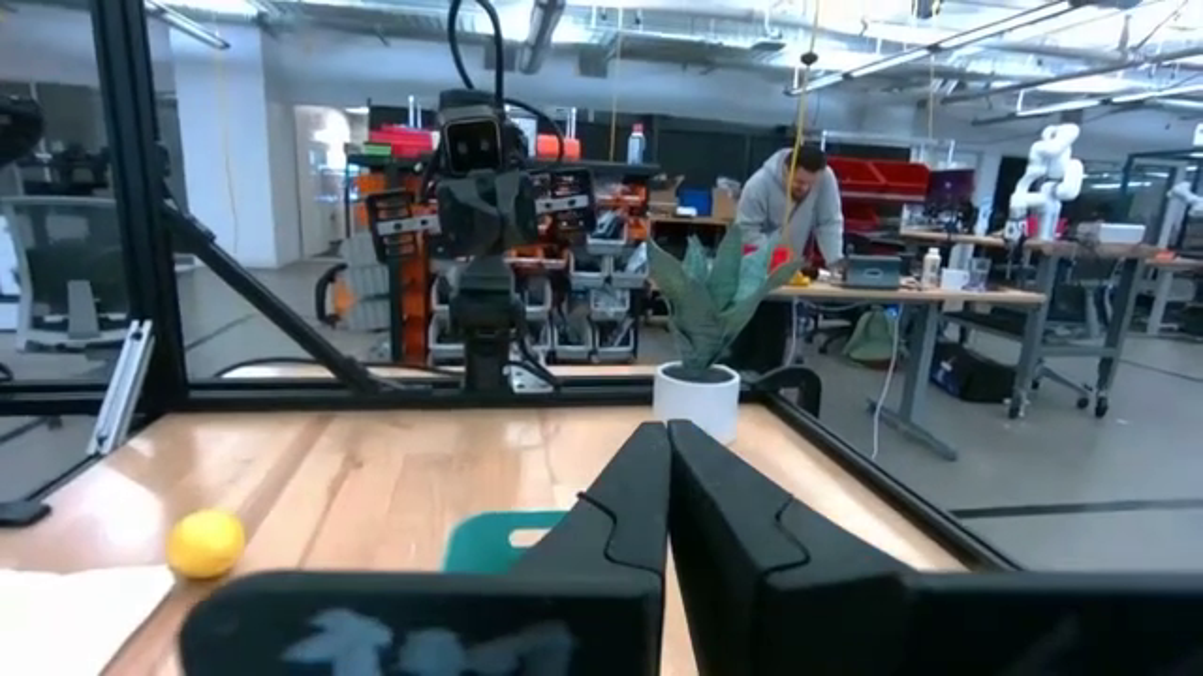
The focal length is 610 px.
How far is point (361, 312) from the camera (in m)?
2.576
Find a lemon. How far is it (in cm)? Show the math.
Location: (207, 541)
Edge pixels: (205, 511), (205, 577)
Size in the image = 577 - 511 = 66 px
Physical size ≈ 4.2 cm
Depth = focal length * physical size / size in the image = 610 * 4.2 / 66 = 38.8 cm
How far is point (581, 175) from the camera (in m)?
0.528
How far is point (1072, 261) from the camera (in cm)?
335.2
